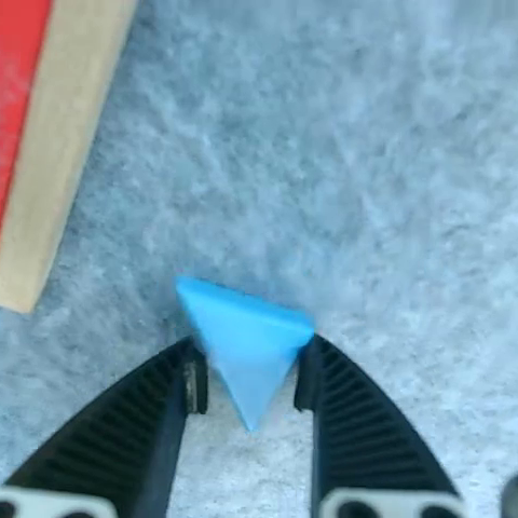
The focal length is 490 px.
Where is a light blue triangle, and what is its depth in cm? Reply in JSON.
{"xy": [244, 325], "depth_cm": 10.8}
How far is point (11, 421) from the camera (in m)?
0.153
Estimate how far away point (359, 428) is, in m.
0.091
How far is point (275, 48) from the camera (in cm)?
8.1
